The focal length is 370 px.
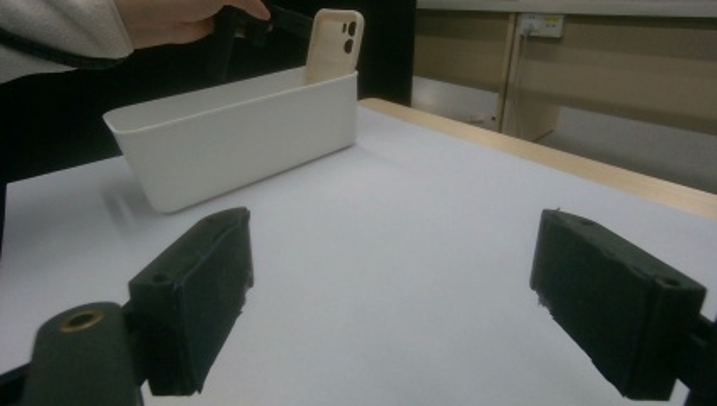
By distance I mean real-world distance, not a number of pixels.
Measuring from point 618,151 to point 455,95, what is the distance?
3.453 ft

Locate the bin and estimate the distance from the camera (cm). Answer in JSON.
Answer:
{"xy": [237, 142], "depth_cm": 39.2}

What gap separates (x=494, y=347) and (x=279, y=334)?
13.9cm

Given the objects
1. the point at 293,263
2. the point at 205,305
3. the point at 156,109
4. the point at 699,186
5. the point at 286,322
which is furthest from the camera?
the point at 699,186

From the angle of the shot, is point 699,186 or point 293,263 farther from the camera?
point 699,186

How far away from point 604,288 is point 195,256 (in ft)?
0.272

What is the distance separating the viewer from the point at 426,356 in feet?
0.740

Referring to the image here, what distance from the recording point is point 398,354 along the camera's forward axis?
0.228m

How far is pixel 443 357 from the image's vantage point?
22.4 centimetres

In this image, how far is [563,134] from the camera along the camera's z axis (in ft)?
6.803

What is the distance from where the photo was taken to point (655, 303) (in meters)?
0.065

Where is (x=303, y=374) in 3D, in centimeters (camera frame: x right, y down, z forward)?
(-3.3, 10.3, 22.1)

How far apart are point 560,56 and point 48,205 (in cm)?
169.9

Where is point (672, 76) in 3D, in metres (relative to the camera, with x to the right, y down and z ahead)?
(1.078, -0.433, 1.251)

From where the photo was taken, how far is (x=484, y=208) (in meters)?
0.357

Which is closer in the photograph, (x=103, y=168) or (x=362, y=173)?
(x=362, y=173)

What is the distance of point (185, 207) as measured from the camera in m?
0.394

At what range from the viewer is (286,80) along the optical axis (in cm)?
50.6
